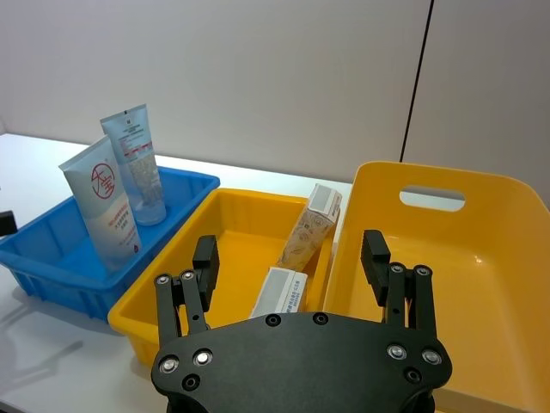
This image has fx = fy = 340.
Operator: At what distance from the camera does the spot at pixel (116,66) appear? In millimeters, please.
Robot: Roughly 610 mm from the viewpoint.
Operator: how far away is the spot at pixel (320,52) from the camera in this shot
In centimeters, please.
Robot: Roughly 48.8 cm from the viewpoint.
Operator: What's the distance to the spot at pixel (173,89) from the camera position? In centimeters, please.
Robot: About 60.1 cm.
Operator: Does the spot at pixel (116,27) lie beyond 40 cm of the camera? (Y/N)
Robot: Y
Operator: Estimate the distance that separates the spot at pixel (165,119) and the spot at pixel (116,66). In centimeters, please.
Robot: Looks like 12.3 cm.
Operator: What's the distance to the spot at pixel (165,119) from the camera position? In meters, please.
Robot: About 0.644 m from the camera.
